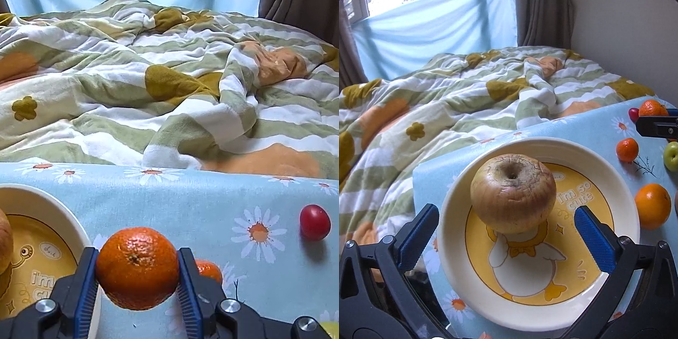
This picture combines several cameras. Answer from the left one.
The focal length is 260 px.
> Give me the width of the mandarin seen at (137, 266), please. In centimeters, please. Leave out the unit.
3.4
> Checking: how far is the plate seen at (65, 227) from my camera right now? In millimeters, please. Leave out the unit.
212
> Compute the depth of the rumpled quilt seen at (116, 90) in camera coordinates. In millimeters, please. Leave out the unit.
590
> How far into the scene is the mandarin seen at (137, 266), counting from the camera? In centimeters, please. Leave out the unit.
9.9
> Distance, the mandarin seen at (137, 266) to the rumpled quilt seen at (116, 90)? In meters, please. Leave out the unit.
0.560
